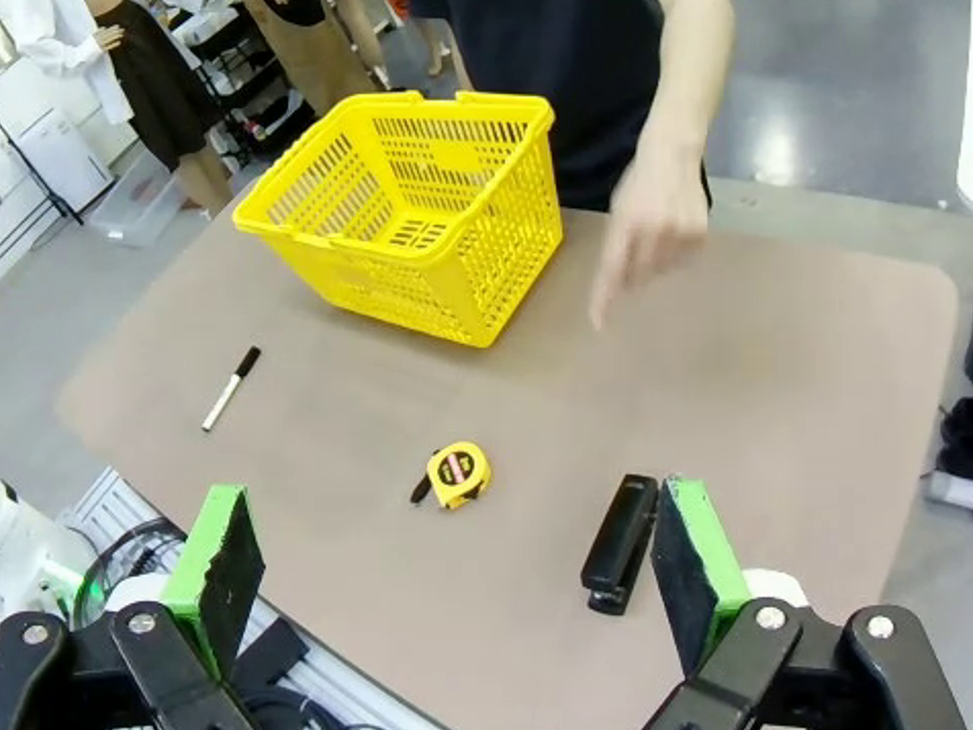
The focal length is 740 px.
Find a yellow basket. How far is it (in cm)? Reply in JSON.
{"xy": [411, 207], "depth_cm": 106.0}
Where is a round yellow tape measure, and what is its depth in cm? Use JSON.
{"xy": [456, 475], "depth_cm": 70.3}
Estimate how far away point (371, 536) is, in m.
0.71
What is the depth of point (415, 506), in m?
0.72
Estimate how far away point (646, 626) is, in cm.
54.0
